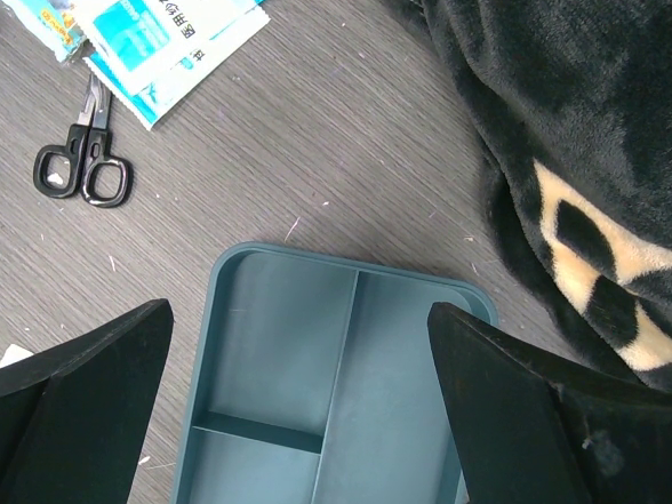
### Is the gap between the fingertips and the dark teal divided plastic tray at [317, 426] smaller than 20 centimetres?
Yes.

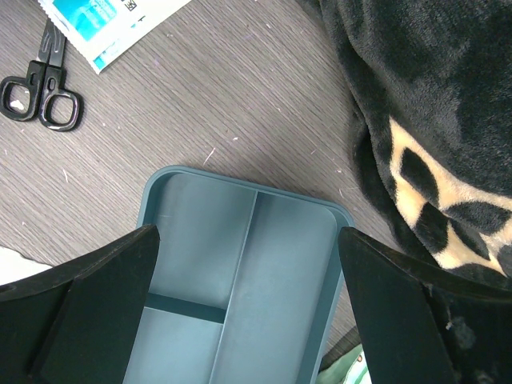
### Is the gap between the fingertips and the darker blue-teal divided tray at [248, 280] smaller than 30 centimetres?
Yes.

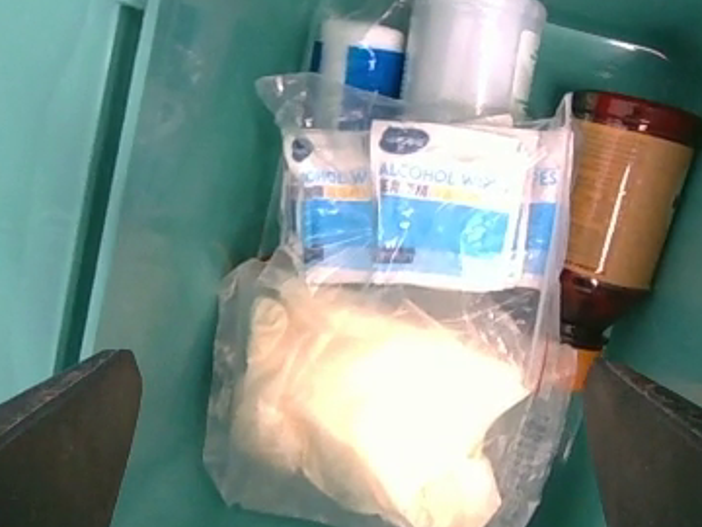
### Is the gap between the fingertips and the medicine kit at [14, 141] smaller than 20 centimetres?
Yes.

